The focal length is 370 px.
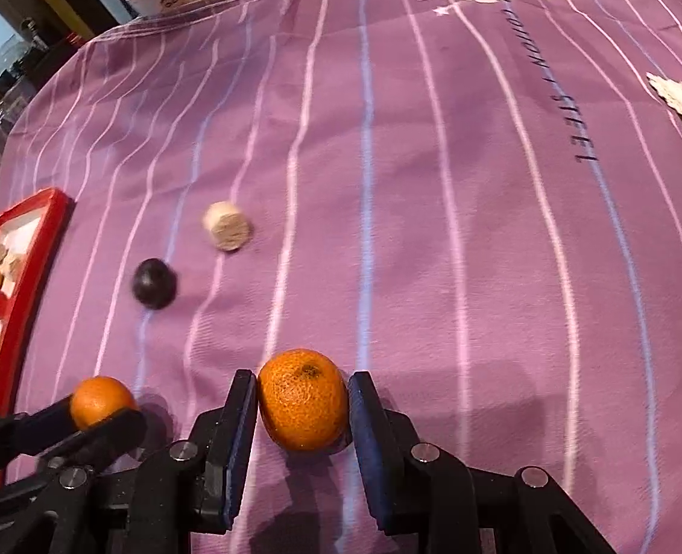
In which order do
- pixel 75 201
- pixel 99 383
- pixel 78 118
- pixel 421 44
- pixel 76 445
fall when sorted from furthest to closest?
pixel 78 118 → pixel 75 201 → pixel 421 44 → pixel 99 383 → pixel 76 445

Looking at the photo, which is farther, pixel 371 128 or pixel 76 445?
pixel 371 128

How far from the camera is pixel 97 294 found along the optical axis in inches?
8.71

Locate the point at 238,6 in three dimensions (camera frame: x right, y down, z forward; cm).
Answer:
(-12.4, -36.2, 38.3)

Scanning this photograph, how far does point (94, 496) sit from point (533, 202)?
19.7 centimetres

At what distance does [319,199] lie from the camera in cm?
19.8

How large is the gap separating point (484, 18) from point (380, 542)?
1.103 ft

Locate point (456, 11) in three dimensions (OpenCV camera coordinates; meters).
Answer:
(0.104, -0.222, 0.242)

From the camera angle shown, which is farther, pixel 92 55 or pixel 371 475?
pixel 92 55

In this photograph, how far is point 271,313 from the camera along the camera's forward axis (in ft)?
0.573

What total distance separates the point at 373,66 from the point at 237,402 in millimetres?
242

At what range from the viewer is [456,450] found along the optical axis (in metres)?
0.126

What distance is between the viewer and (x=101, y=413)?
0.130 m

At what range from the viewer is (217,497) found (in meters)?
0.064

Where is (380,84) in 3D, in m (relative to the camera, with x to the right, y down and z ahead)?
(0.030, -0.131, 0.228)

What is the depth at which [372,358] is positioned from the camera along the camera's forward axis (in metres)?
0.152

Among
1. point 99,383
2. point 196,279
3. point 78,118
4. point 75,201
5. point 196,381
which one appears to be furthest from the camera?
point 78,118

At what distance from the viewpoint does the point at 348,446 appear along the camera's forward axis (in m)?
0.136

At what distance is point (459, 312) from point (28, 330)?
0.330 meters

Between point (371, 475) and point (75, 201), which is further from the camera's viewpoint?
point (75, 201)

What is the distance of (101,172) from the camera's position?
0.954ft

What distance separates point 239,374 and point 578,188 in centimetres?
17.6

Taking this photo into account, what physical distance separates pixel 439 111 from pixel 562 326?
0.462ft
